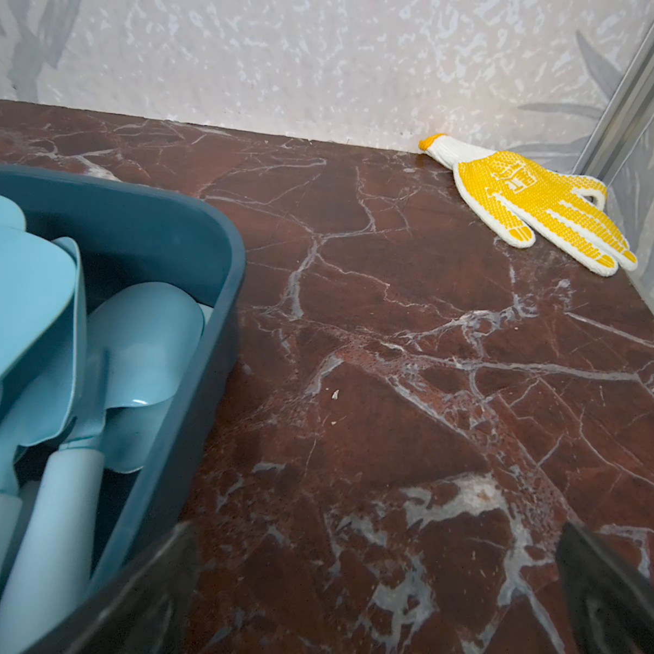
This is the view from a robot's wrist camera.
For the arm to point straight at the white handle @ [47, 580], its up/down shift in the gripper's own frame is 34 millimeters down.
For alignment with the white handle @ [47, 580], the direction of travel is left.
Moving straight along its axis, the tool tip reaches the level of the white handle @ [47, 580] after 9 millimeters.
